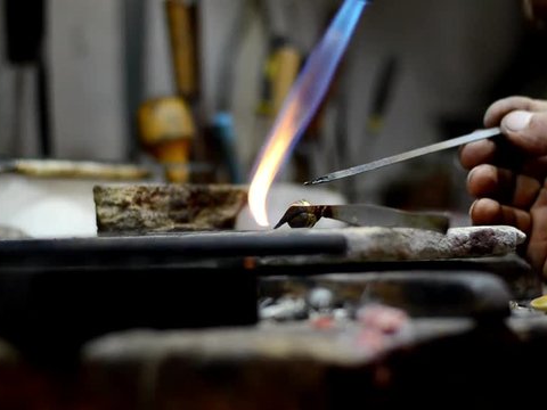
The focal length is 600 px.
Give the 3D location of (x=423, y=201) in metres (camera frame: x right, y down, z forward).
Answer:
(1.09, -0.03, 4.34)

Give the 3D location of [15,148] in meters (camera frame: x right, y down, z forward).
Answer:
(-1.21, -0.26, 2.80)

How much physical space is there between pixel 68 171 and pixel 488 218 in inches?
55.4

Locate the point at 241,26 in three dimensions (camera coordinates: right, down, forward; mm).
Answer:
(-210, -1153, 3860)

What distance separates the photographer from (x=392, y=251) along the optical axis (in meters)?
0.89

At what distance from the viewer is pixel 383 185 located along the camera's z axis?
4619 millimetres

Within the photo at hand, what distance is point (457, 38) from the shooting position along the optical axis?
479 centimetres

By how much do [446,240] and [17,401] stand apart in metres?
0.67

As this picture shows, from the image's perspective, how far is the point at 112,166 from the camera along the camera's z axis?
2.27m

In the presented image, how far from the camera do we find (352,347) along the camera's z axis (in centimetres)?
71

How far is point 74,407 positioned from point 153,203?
604 millimetres

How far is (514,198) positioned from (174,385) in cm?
129

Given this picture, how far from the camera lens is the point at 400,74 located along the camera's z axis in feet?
15.3

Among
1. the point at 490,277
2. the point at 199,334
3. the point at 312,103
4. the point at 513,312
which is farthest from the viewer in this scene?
the point at 312,103

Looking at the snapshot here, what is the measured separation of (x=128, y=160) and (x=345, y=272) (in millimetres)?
2369

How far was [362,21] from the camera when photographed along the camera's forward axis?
4.48m

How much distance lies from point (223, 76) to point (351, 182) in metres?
1.27

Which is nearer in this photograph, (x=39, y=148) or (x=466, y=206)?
(x=39, y=148)

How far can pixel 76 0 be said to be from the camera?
10.1 ft

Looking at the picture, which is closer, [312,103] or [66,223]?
[312,103]

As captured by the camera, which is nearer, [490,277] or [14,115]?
[490,277]

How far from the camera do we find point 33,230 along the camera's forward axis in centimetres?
207

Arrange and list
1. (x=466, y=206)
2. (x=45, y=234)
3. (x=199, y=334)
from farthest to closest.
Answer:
(x=466, y=206)
(x=45, y=234)
(x=199, y=334)
